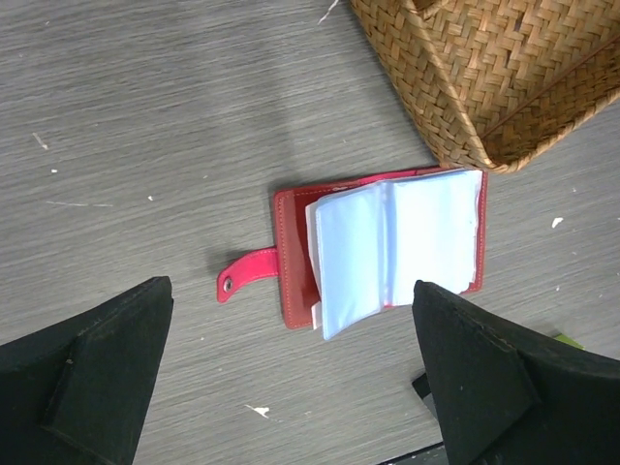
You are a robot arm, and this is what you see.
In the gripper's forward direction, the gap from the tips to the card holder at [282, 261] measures 9 cm.
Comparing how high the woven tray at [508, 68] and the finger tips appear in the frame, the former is higher.
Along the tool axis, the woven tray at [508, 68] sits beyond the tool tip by 18 cm.
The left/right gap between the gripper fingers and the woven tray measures 15 cm right.
